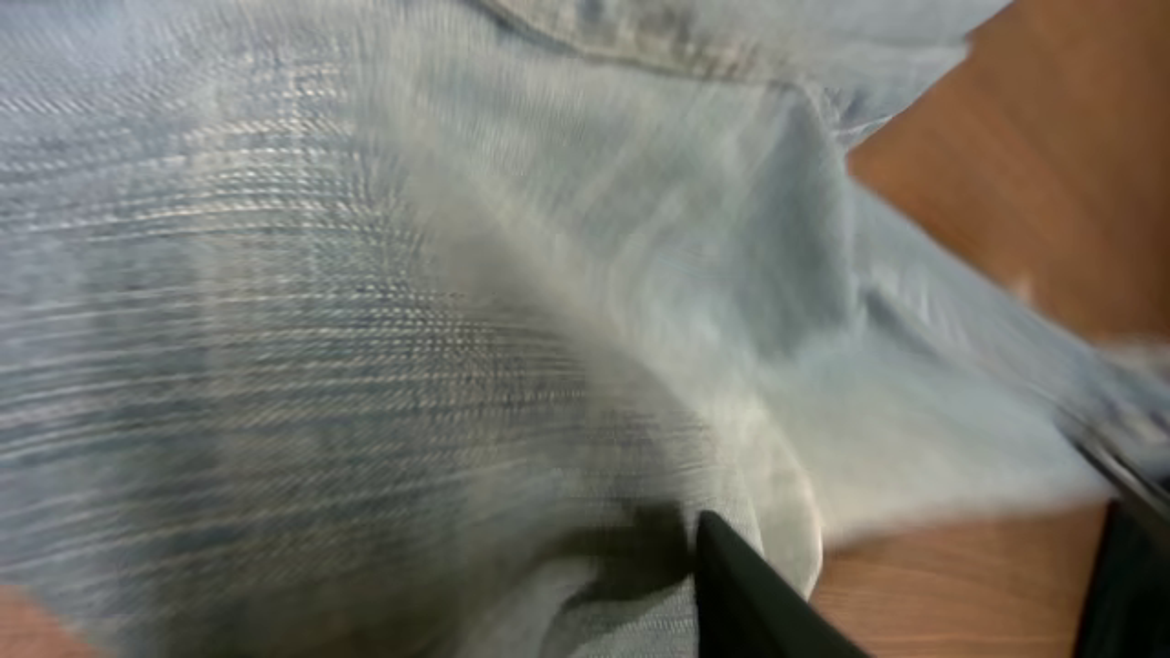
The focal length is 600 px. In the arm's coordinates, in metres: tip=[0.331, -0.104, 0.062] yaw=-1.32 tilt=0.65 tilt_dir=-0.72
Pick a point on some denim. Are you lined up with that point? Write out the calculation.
Denim: at (472, 300)
Spot straight below the gripper: (433, 430)
Error right in the image ≈ 0.012 m
Error up in the image ≈ 0.034 m
Image right, in the arm's axes = (cos(yaw), sin(yaw)) = (cos(-1.32), sin(-1.32)) = (0.248, -0.969)
Image up, in the arm's axes = (-sin(yaw), cos(yaw)) = (0.969, 0.248)
Move = error right × image right + error up × image up = 0.012 × (0.248, -0.969) + 0.034 × (0.969, 0.248) = (0.036, -0.003) m
Goal = tip + move = (0.331, -0.104) + (0.036, -0.003) = (0.367, -0.107) m
Length of the move = √(0.036² + (-0.003)²) = 0.036 m
Lined up (within 0.02 m)? 0.036 ≥ 0.02, so no
